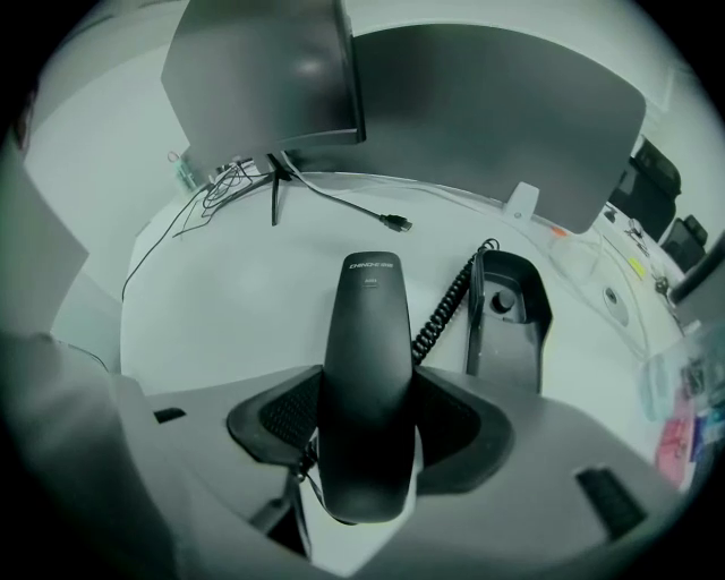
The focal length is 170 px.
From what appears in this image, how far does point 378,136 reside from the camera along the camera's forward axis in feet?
0.74

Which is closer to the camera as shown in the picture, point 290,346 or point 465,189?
point 290,346

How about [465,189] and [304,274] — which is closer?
[304,274]

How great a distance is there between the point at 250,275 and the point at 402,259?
0.636ft

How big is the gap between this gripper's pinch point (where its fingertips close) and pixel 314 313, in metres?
0.07

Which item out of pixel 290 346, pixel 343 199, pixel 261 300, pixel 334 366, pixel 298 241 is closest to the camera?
pixel 334 366

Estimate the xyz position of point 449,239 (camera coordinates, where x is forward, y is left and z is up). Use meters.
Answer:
(0.190, -0.101, 0.057)

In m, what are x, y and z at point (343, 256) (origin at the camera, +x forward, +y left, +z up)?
(0.194, 0.025, 0.035)

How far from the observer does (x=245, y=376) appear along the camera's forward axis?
5.23 inches

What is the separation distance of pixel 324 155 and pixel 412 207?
0.24m

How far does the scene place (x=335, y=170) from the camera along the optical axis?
1.069 ft

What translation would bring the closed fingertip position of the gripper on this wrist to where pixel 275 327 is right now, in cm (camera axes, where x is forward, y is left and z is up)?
(5.0, 8.3, 1.1)

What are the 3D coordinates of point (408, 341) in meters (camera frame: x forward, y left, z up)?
(0.079, -0.021, -0.027)

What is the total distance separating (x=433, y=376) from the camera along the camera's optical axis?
0.244ft

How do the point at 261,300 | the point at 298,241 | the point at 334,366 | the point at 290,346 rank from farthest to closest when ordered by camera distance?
1. the point at 298,241
2. the point at 261,300
3. the point at 290,346
4. the point at 334,366

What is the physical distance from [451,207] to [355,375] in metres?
0.26

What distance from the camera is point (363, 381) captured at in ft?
0.24

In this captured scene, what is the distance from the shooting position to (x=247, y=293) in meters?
0.19

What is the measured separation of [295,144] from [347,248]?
0.544ft

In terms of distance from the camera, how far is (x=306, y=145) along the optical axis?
17.7cm

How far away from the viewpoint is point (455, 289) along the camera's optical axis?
0.14 meters

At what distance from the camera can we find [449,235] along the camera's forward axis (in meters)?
0.19

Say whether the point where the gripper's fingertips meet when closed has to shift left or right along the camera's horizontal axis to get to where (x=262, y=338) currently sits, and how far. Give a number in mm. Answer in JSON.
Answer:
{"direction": "left", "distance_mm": 97}

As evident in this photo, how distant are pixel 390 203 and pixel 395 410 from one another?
25.8 cm

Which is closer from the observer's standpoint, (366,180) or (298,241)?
(298,241)

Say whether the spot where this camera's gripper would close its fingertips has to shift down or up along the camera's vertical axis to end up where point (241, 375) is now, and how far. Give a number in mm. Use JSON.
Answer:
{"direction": "down", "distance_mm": 34}

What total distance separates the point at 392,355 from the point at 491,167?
278 millimetres
